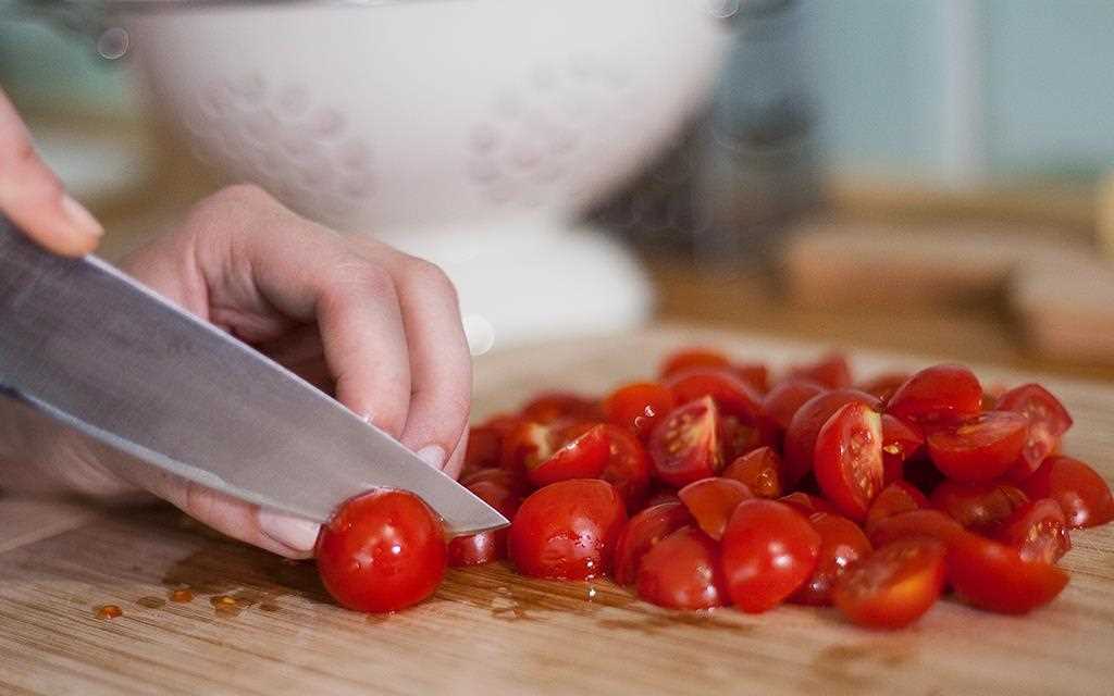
Q: Tell me how wide the red tomato seen at (381, 551) is.
A: The red tomato seen at (381, 551): about 28 mm.
Q: Roughly how far is the sliced tomato seen at (850, 459) from the red tomato seen at (381, 551) in the actual scene?
A: Roughly 103 mm in a straight line.
Q: Please tell me how long the sliced tomato seen at (850, 459) is.
A: 25 mm.
Q: Before I do anything, I need to know how wide the sliced tomato seen at (850, 459) is.
A: Approximately 15 mm.
Q: From where this photo was taken, how far away is the red tomato seen at (381, 551)?
A: About 469 mm.
